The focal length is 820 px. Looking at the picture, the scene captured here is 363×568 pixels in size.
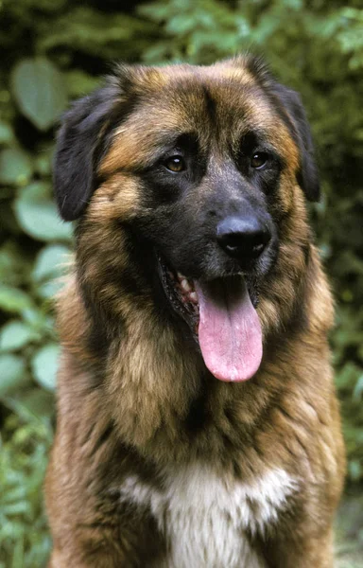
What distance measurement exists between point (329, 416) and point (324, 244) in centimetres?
197

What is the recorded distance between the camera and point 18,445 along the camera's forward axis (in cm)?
462

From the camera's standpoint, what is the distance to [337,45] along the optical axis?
4641 millimetres

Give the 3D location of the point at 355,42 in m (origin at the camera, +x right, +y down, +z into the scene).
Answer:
(0.81, -1.13, 3.85)

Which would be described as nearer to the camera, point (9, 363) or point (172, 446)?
point (172, 446)

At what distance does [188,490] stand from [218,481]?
105 millimetres

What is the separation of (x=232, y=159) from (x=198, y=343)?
24.1 inches

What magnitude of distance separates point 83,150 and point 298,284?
0.85 m

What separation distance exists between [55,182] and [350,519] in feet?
8.38

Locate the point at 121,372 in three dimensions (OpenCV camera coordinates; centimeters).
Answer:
(-20, 30, 278)

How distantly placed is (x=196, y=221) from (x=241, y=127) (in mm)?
387

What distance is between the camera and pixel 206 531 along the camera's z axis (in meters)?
2.76

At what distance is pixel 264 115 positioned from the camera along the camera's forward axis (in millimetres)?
2746

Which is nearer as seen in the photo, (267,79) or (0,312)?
(267,79)

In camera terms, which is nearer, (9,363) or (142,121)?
(142,121)

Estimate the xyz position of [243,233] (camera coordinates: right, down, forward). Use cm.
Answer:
(18, -15, 242)

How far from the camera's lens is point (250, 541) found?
2.78m

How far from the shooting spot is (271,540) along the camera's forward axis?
9.04ft

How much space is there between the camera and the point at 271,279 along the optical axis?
2781 millimetres

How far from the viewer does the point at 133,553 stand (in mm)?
2746

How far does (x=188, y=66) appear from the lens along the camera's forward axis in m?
2.90
